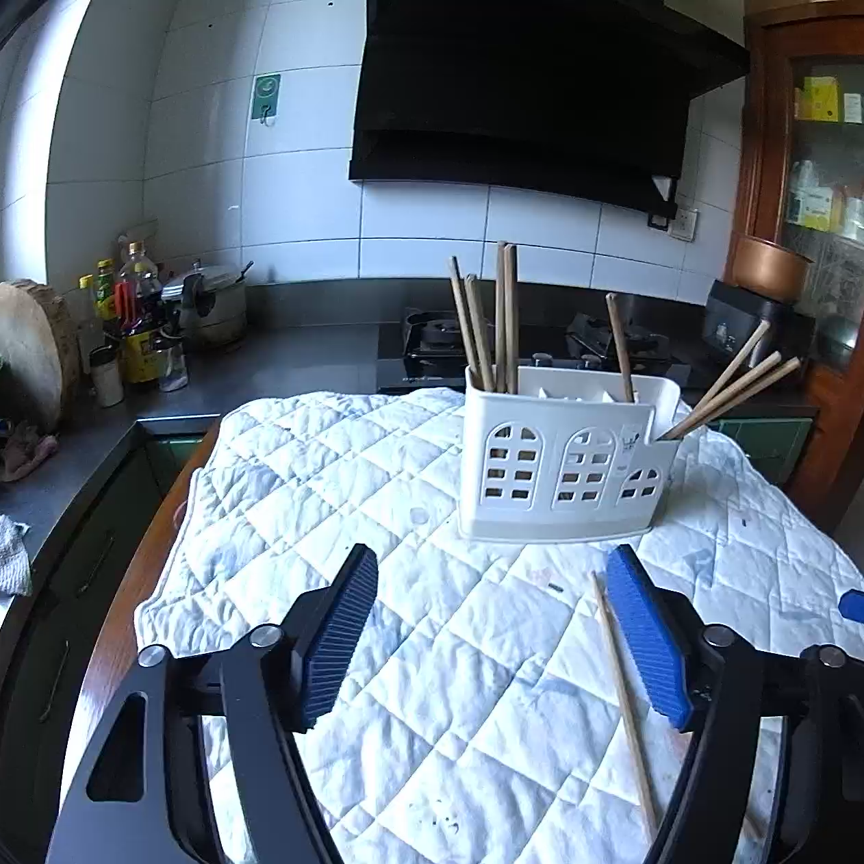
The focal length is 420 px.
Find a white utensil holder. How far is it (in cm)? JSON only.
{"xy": [561, 461], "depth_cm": 33.3}
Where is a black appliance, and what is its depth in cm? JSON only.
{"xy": [569, 97], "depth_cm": 77.7}
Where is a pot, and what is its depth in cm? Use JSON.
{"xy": [770, 270], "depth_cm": 82.0}
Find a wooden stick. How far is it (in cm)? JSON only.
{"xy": [633, 743], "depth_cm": 20.6}
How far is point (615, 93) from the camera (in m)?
0.780
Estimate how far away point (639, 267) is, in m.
1.156
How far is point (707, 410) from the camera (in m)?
0.313
